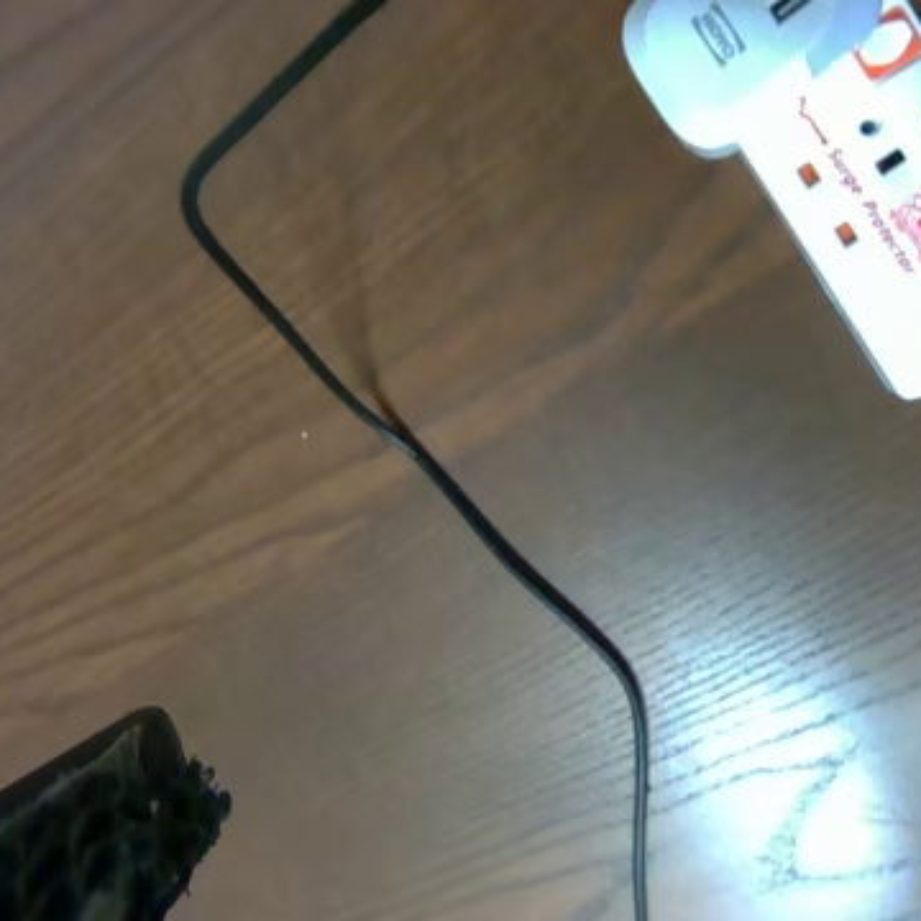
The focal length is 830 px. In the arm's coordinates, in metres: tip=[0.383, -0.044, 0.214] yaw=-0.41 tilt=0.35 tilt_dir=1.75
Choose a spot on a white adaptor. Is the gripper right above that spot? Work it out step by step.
White adaptor: at (855, 129)
Spot straight below the gripper: (699, 467)
Error right in the picture ≈ 0.048 m
Error up in the picture ≈ 0.113 m
Picture right, in the arm's axes = (cos(yaw), sin(yaw)) = (cos(-0.41), sin(-0.41)) = (0.917, -0.399)
Picture up, in the arm's axes = (-sin(yaw), cos(yaw)) = (0.399, 0.917)
Move = error right × picture right + error up × picture up = 0.048 × (0.917, -0.399) + 0.113 × (0.399, 0.917) = (0.089, 0.084) m
New position = tip + move = (0.383, -0.044) + (0.089, 0.084) = (0.472, 0.040) m
Distance to move = √(0.089² + 0.084²) = 0.122 m
Lined up (within 0.02 m)? 0.122 ≥ 0.02, so no
